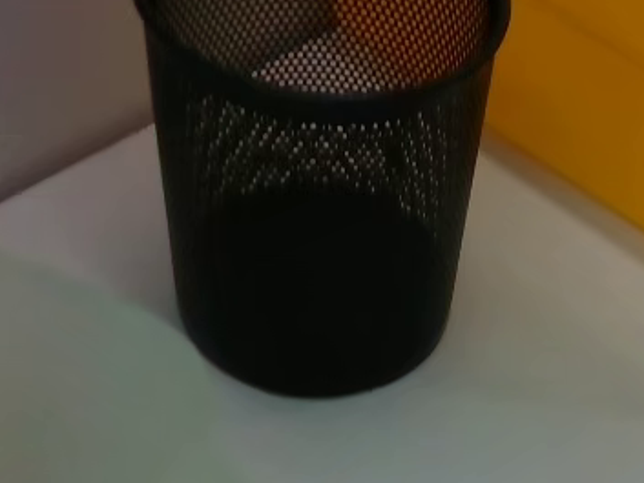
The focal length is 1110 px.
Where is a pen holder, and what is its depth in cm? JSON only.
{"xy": [322, 199], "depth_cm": 25.6}
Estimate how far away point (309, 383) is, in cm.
30.6
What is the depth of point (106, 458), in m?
0.28
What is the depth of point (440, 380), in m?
0.32
